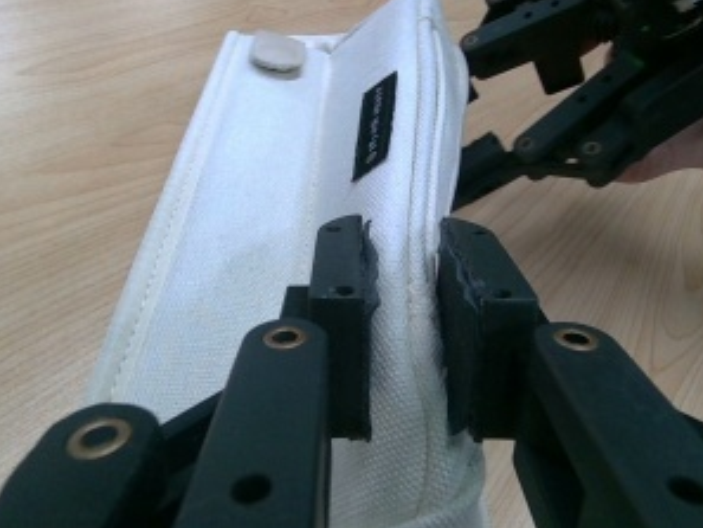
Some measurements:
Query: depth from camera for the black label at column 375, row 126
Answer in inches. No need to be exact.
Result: 6 in
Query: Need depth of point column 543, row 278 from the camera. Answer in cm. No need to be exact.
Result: 24 cm
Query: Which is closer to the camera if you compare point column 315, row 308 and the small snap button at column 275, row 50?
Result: point column 315, row 308
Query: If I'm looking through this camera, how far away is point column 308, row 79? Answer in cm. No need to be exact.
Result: 24 cm
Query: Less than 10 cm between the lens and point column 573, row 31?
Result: no
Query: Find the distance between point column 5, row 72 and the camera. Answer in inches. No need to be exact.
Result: 9 in
